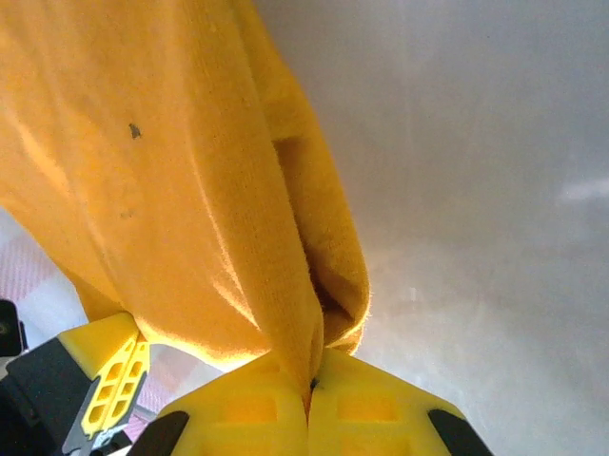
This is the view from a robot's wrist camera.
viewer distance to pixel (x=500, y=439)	13.4 cm.
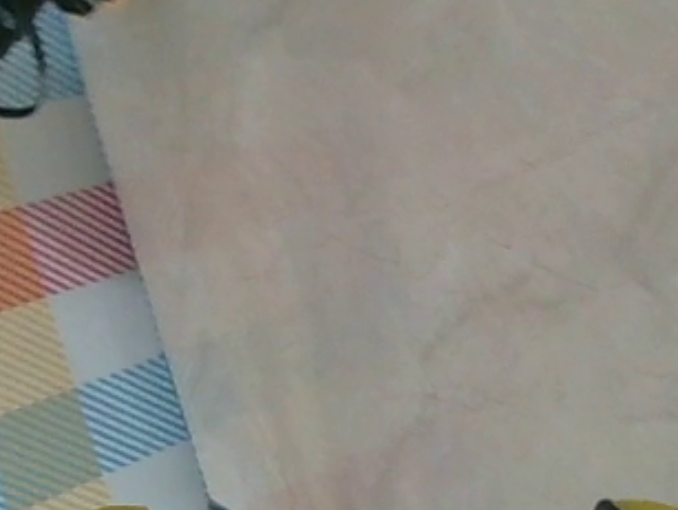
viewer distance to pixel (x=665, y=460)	30.5 cm.
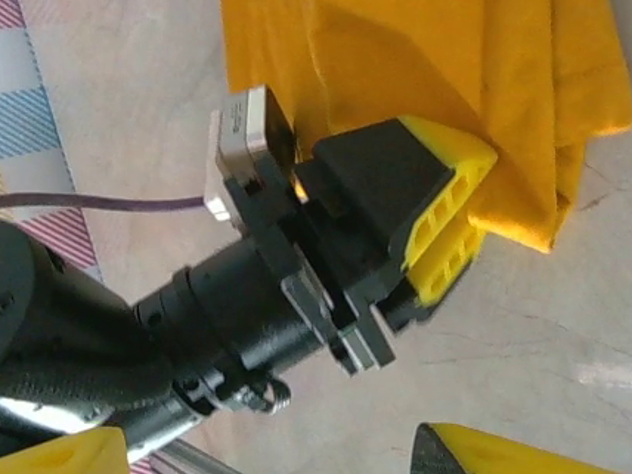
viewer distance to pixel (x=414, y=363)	33.1 cm.
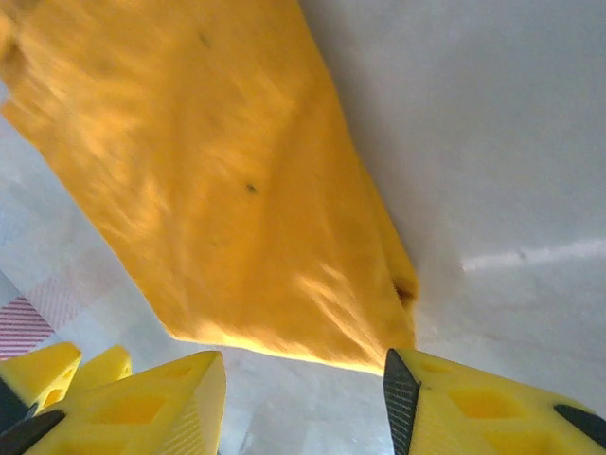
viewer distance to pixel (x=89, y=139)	19.3 cm.
